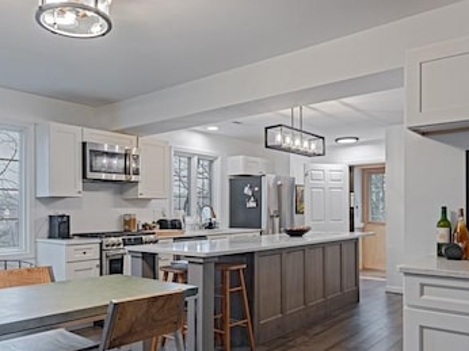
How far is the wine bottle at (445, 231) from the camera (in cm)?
273.0
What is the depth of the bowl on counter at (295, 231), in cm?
519.1
